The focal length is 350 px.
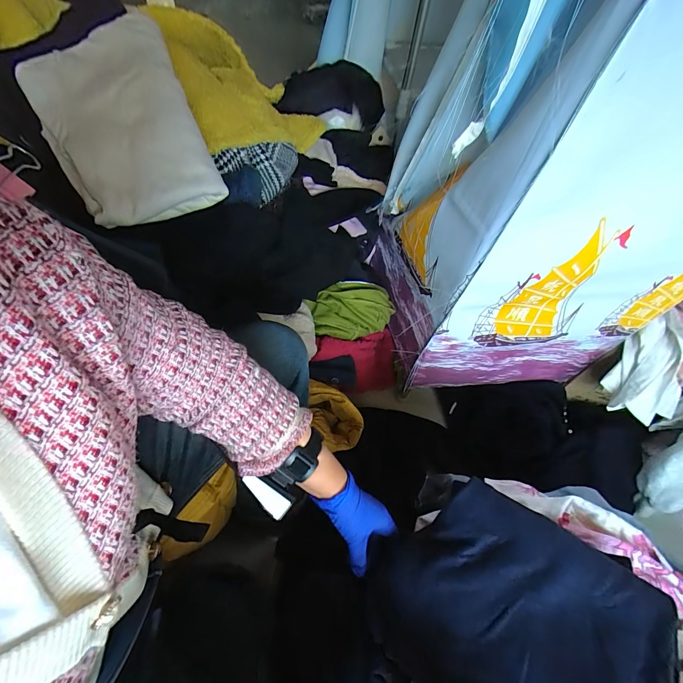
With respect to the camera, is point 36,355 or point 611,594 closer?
point 36,355

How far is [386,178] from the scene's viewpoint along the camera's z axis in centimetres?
93.7

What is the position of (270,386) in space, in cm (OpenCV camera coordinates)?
(-7.8, 4.9, 38.2)

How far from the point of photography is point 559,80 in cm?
36.9

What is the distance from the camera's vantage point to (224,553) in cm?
67.7

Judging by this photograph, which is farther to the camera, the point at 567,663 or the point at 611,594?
the point at 611,594

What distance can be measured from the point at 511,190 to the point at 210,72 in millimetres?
704

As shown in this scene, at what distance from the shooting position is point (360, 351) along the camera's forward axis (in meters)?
0.863

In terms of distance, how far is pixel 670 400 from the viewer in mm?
740

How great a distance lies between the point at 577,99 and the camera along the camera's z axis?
0.362 m

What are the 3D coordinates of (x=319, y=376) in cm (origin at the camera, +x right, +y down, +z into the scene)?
(-4.8, 7.7, 76.5)

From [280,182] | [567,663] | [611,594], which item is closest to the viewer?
[567,663]

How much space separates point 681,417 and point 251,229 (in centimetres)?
101.6

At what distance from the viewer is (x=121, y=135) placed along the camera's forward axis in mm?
508

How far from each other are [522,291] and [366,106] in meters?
0.684

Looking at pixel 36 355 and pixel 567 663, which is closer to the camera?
pixel 36 355

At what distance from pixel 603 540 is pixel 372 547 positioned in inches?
11.85

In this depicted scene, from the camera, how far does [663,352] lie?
0.731 m

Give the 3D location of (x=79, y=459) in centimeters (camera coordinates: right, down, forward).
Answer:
(-16.0, 7.2, 21.1)

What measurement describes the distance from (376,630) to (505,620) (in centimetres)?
15.5

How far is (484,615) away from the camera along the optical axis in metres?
0.366

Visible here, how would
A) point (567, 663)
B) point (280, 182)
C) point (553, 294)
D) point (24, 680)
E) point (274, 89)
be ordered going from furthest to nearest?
point (274, 89) → point (280, 182) → point (553, 294) → point (567, 663) → point (24, 680)

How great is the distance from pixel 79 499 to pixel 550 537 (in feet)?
1.514
